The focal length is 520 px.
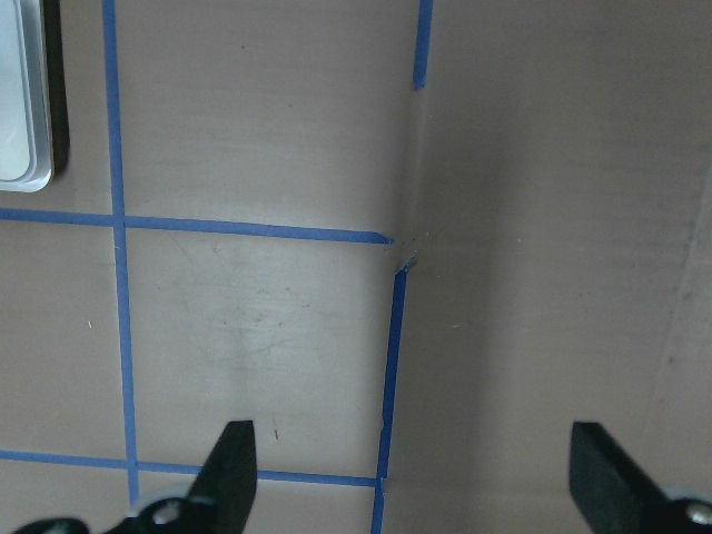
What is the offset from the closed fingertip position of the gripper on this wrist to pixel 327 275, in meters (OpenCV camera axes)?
(-0.044, -0.030, 0.287)

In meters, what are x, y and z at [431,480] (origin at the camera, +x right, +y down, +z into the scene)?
(0.065, 0.211, 0.510)

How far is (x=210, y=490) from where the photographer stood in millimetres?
106

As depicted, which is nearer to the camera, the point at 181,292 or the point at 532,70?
the point at 532,70

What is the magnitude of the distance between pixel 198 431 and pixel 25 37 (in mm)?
357

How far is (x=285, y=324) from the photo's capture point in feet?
1.511

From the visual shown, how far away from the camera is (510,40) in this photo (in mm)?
389

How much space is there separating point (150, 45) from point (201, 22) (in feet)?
0.141

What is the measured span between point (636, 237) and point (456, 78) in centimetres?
20.1

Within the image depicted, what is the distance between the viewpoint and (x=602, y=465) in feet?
0.396

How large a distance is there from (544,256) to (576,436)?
12.72 inches

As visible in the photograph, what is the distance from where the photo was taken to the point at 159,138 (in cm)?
41.3

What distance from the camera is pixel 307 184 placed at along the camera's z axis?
42.3 centimetres

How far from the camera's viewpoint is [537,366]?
0.471m

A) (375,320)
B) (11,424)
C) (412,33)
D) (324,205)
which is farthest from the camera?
(11,424)

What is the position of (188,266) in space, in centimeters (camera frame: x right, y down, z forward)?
(-15.1, 0.1, 44.5)

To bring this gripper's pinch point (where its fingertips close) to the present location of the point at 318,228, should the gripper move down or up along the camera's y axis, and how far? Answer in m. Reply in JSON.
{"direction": "up", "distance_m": 0.069}

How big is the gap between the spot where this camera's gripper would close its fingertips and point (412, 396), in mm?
334

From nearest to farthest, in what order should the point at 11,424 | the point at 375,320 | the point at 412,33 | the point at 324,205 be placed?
the point at 412,33, the point at 324,205, the point at 375,320, the point at 11,424

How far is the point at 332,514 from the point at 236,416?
0.466ft

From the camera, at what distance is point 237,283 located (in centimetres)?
44.9

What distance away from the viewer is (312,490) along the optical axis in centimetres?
51.3

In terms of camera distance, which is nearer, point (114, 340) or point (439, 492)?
point (114, 340)

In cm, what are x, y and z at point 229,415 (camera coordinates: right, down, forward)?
(-12.7, 14.1, 48.8)

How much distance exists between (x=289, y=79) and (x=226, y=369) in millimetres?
259

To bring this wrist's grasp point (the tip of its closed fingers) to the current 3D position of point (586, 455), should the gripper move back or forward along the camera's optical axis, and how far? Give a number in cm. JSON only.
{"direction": "back", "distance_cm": 2.9}

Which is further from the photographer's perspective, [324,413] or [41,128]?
[324,413]
